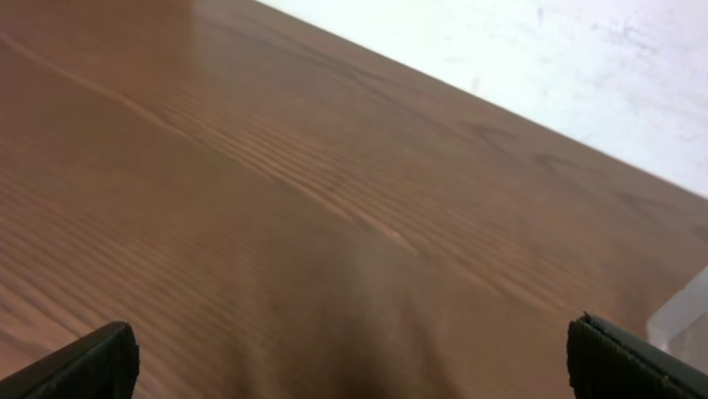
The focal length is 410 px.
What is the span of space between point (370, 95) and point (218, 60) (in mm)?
186

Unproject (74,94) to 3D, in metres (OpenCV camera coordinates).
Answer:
(-0.252, -0.095, 0.370)

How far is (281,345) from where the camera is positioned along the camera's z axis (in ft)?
0.81

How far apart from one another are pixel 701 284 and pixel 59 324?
1.388 feet

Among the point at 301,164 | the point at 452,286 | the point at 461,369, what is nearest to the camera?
the point at 461,369

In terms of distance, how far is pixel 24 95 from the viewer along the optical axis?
35.3 cm

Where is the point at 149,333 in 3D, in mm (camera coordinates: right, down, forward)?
(-116, 76, 235)

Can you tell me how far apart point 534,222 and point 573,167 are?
161mm

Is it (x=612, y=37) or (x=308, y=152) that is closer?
(x=308, y=152)

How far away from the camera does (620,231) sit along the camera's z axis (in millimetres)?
429

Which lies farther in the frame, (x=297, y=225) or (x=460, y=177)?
(x=460, y=177)

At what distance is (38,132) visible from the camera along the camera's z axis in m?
0.33

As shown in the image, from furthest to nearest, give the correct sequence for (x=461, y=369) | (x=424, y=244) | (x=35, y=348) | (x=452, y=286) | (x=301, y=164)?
(x=301, y=164) > (x=424, y=244) > (x=452, y=286) > (x=461, y=369) > (x=35, y=348)

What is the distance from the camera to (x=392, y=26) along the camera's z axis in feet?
1.93

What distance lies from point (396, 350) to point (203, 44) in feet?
1.41

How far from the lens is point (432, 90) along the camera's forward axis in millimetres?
570

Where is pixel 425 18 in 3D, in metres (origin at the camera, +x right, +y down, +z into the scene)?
(0.100, -0.254, 0.563)

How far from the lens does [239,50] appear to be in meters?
0.51

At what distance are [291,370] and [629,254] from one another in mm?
361

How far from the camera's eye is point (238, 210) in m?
0.32

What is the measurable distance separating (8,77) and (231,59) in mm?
211

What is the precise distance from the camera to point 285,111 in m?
0.44

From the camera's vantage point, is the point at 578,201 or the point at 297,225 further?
the point at 578,201
